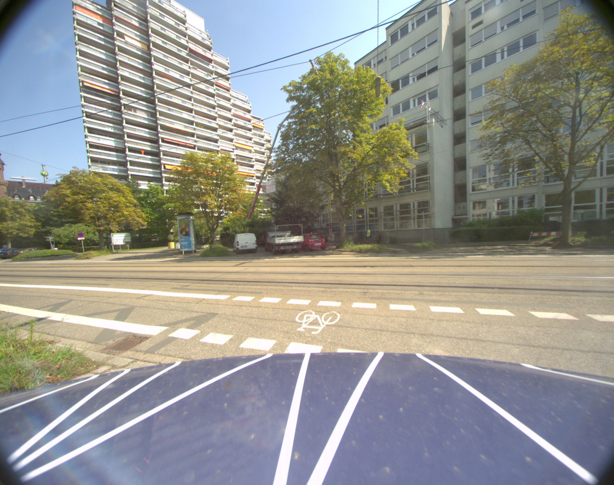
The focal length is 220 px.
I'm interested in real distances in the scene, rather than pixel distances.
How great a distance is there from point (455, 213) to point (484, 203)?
17.2 ft

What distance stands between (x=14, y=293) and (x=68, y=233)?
43197 millimetres

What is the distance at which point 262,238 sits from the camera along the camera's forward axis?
80.9 ft

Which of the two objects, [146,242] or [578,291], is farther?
[146,242]

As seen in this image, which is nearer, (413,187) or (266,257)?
(266,257)

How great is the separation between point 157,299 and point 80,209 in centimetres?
2997

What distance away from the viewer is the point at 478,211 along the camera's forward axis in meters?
26.5

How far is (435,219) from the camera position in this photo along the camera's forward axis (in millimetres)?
20866

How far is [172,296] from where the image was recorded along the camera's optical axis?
635 centimetres

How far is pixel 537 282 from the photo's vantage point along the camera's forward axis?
5348 mm

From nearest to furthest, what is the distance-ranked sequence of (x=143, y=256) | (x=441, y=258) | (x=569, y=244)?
(x=441, y=258)
(x=569, y=244)
(x=143, y=256)

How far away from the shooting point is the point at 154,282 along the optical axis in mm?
8358

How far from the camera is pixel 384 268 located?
8.18 meters

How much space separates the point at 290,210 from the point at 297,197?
2.90 m

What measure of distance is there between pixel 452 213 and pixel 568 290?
23884 millimetres

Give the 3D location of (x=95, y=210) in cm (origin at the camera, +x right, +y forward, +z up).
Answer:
(-2861, 2899, 462)

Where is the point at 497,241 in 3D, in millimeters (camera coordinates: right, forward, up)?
(15337, 17432, 285)

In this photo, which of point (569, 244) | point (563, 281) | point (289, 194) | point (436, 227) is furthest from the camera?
point (436, 227)

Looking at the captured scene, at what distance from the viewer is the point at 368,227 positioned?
85.4ft

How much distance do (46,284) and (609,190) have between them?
135 ft

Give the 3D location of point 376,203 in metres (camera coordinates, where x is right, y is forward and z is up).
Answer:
(7.95, 24.97, 4.79)

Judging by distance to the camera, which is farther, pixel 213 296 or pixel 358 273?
pixel 358 273

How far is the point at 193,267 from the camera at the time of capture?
39.1ft
